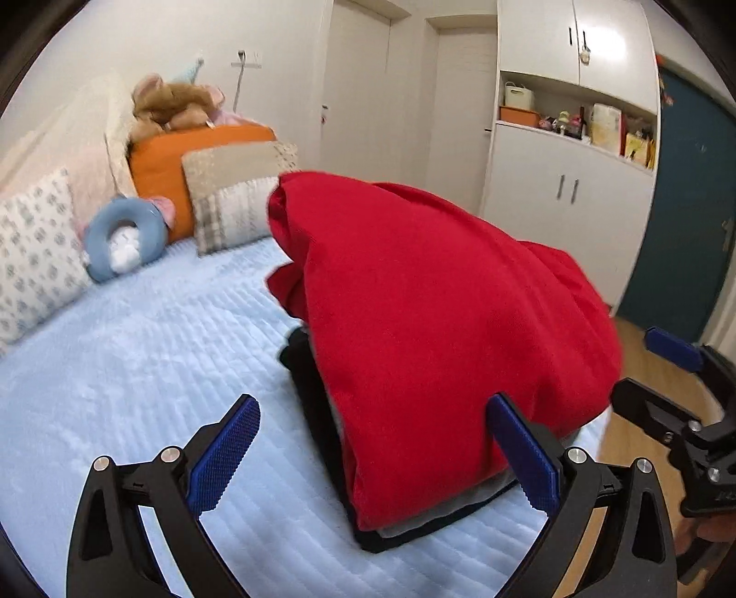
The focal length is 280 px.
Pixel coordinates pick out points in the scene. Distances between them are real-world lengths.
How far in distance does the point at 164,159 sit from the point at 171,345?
728 millimetres

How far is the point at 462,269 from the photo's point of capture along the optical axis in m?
0.122

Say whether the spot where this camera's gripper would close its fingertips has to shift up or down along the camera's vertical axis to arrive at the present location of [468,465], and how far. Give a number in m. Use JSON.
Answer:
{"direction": "down", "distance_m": 0.025}

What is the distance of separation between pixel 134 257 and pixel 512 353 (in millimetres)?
869

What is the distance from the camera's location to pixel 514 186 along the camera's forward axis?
1427 mm

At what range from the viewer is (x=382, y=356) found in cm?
10.0

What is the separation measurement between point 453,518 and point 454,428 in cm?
14.4

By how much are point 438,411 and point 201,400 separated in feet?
0.906

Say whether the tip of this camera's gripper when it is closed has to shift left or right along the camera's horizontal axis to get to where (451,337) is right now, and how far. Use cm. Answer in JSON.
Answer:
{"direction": "right", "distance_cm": 3.2}

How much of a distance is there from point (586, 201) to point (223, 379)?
1.800 m

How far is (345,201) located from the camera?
0.455 ft

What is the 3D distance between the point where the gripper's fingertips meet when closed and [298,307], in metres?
0.082

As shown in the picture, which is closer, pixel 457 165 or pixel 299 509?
pixel 299 509

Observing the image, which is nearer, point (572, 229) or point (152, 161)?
point (152, 161)

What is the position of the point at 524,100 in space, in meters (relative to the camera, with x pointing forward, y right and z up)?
(1.132, 0.929, 1.285)

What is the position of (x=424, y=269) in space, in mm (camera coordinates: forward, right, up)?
(119, 24, 19)

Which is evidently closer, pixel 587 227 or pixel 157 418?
pixel 157 418

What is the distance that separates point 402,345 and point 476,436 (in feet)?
0.157

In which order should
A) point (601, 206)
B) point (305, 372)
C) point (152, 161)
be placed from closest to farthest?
point (305, 372) → point (152, 161) → point (601, 206)

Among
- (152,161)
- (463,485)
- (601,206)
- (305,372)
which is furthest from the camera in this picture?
(601,206)

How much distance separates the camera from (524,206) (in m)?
1.445

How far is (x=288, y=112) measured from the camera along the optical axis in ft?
3.860

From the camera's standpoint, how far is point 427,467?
0.091 m

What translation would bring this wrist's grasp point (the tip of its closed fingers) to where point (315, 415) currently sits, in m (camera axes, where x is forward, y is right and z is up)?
(0.098, -0.046, -0.051)

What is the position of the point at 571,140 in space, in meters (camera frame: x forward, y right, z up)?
(1.058, 1.138, 0.985)

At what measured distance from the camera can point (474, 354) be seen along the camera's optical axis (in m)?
0.108

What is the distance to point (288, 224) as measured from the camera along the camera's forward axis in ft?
0.437
